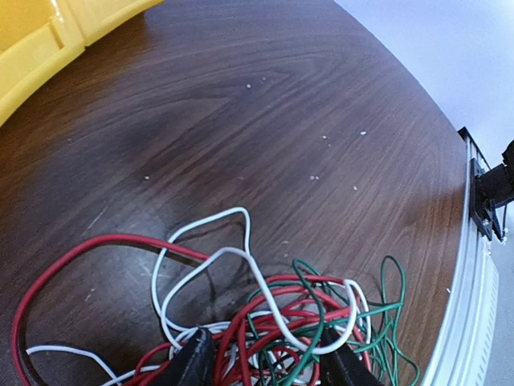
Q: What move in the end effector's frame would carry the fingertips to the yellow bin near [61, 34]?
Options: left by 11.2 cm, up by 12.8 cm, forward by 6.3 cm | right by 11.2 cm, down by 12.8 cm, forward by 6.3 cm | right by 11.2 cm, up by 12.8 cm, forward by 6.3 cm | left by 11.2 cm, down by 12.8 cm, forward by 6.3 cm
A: left by 11.2 cm, up by 12.8 cm, forward by 6.3 cm
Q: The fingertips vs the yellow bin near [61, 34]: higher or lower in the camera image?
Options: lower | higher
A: lower
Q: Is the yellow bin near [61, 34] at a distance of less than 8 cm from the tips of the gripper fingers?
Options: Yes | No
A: No
